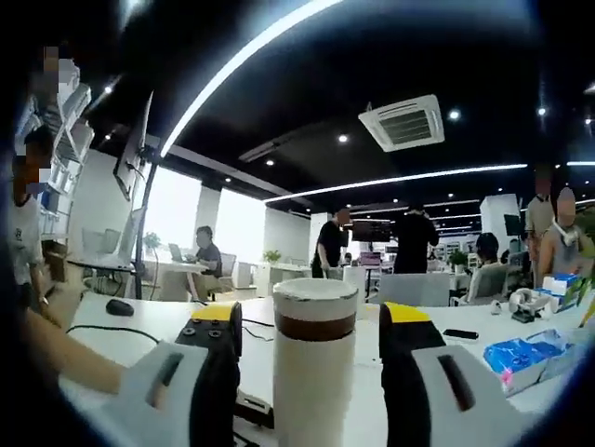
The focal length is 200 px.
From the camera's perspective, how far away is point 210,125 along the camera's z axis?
2.759 metres

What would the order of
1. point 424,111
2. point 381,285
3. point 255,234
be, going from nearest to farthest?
point 381,285 → point 424,111 → point 255,234

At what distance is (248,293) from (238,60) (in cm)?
403.9

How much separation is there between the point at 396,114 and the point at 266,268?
3560mm

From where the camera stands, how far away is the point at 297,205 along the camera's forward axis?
6405 mm

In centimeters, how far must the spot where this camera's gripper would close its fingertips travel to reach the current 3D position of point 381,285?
108.8

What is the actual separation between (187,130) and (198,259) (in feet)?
7.614

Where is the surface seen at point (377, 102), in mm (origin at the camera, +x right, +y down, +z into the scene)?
(922, -1501, 2155)

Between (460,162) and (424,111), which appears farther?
(460,162)

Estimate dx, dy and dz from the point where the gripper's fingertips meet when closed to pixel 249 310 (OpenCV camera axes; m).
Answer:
(-0.240, 0.312, 0.562)

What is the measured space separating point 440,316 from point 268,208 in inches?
221.25

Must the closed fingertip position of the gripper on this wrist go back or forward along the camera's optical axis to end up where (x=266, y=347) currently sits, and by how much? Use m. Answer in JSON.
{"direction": "forward", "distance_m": 0.265}

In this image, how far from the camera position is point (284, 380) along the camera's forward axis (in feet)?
0.320

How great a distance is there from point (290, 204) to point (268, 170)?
2049mm

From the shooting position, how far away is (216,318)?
8.3 centimetres

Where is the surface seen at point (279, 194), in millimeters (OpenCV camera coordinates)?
(-784, -639, 5395)

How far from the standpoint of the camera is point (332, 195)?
5542mm

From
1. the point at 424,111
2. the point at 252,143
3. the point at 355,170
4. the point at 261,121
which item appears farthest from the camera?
the point at 355,170

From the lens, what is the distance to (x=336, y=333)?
0.103 metres

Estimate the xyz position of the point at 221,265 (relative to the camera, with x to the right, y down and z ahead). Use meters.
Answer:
(-1.166, 0.659, 2.432)

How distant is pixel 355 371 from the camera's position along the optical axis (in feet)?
0.993

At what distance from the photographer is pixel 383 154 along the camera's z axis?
3.349 metres

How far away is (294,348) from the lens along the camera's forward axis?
10.1cm

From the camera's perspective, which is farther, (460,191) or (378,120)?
(460,191)

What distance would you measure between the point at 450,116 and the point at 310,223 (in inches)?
219.16

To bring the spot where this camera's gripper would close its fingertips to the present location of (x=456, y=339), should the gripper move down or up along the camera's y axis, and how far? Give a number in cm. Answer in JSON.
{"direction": "down", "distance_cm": 28.7}

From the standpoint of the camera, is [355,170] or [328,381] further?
[355,170]
